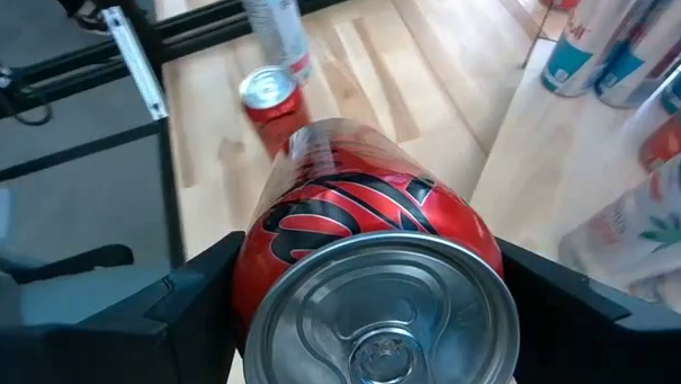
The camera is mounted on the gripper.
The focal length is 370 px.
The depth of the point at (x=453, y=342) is 7 cm.
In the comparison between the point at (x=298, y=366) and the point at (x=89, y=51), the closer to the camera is the point at (x=298, y=366).
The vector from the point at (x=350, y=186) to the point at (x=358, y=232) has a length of 1 cm.
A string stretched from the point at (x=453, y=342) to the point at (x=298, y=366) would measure 3 cm.
